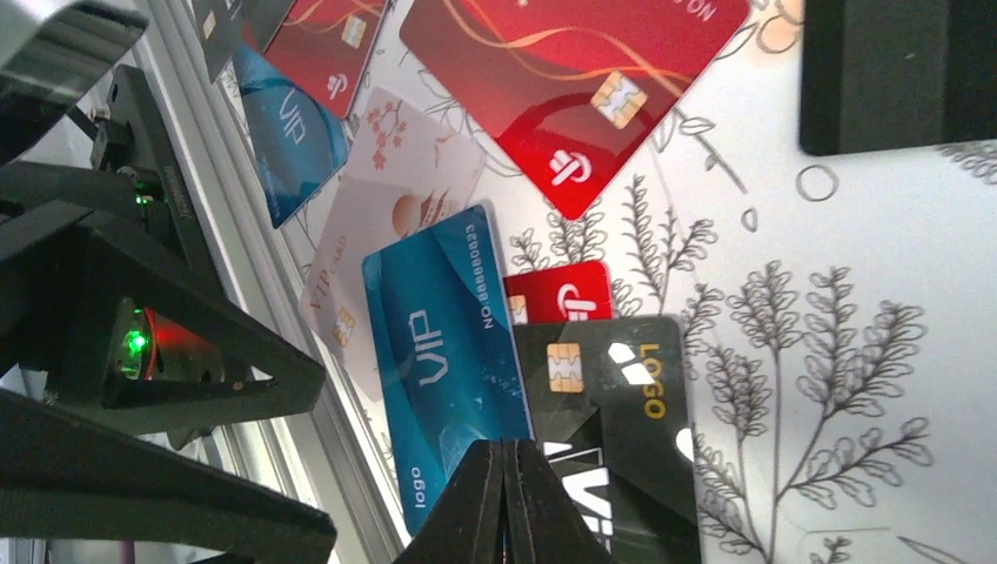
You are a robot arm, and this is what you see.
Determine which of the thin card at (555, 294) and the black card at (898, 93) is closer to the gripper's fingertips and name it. the thin card
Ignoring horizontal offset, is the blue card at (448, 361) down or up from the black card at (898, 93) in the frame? down
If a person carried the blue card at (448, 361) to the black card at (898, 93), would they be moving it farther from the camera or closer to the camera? closer
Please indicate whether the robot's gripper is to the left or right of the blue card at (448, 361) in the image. right
